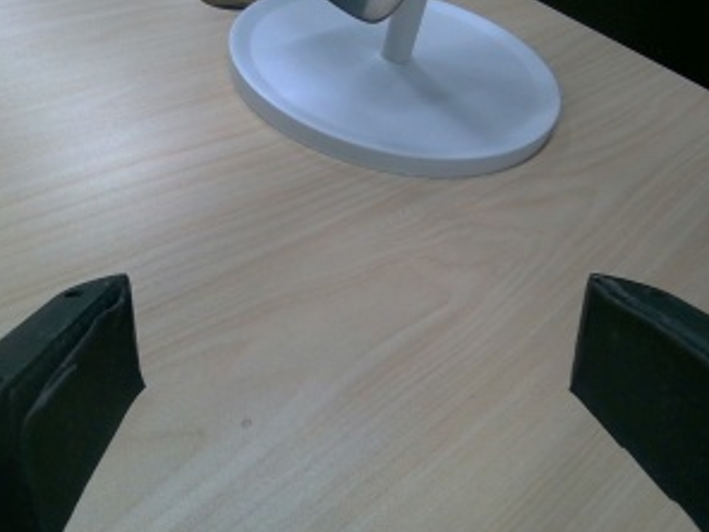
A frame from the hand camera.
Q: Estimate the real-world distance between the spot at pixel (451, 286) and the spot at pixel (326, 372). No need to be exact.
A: 7cm
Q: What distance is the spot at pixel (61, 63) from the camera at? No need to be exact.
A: 28cm
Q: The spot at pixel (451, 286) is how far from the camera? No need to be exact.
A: 23cm
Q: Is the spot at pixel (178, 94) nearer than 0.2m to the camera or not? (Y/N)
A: N
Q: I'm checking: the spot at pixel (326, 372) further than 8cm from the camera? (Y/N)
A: Y
